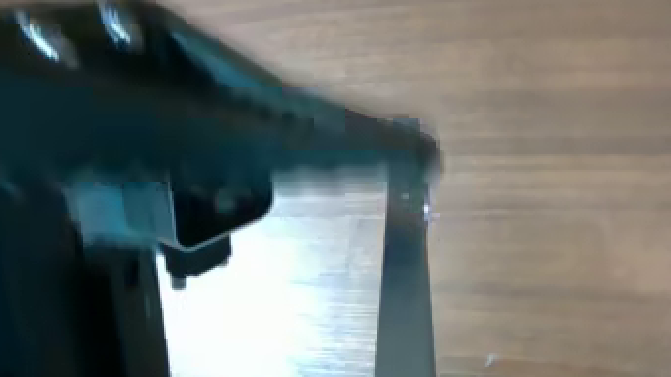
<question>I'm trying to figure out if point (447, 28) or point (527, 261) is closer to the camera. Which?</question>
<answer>Point (527, 261).</answer>
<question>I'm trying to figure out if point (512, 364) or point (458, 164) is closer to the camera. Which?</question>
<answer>Point (512, 364).</answer>
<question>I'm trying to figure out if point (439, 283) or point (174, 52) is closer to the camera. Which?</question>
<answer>Point (174, 52).</answer>
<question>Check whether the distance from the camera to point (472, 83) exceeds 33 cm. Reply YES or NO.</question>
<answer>YES.</answer>
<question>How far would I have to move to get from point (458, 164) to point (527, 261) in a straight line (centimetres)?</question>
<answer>8.7 cm.</answer>
